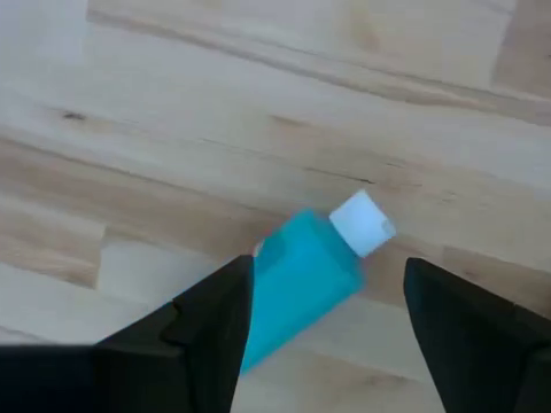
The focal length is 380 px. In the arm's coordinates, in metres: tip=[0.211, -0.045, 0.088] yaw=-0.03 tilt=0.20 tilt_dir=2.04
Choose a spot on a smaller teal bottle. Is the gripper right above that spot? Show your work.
Smaller teal bottle: pixel (309, 275)
Going straight down, the gripper lands at: (332, 206)
Error right in the image ~ -0.010 m
Error up in the image ~ -0.028 m
Image right, in the arm's axes = (cos(yaw), sin(yaw)) = (cos(-0.03), sin(-0.03)) = (1.000, -0.030)
Image up, in the arm's axes = (-sin(yaw), cos(yaw)) = (0.030, 1.000)
Move = error right * image right + error up * image up = -0.010 * (1.000, -0.030) + (-0.028) * (0.030, 1.000) = (-0.011, -0.028) m
New position = tip + move = (0.211, -0.045) + (-0.011, -0.028) = (0.200, -0.073) m
Distance to move = sqrt((-0.011)**2 + (-0.028)**2) = 0.030 m
Lined up (within 0.02 m)? 0.030 >= 0.02, so no
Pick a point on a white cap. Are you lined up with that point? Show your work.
White cap: pixel (362, 224)
Going straight down, the gripper lands at: (332, 206)
Error right in the image ~ 0.017 m
Error up in the image ~ -0.008 m
Image right, in the arm's axes = (cos(yaw), sin(yaw)) = (cos(-0.03), sin(-0.03)) = (1.000, -0.030)
Image up, in the arm's axes = (-sin(yaw), cos(yaw)) = (0.030, 1.000)
Move = error right * image right + error up * image up = 0.017 * (1.000, -0.030) + (-0.008) * (0.030, 1.000) = (0.017, -0.009) m
New position = tip + move = (0.211, -0.045) + (0.017, -0.009) = (0.228, -0.054) m
Distance to move = sqrt(0.017**2 + (-0.009)**2) = 0.019 m
Lined up (within 0.02 m)? 0.019 < 0.02, so yes
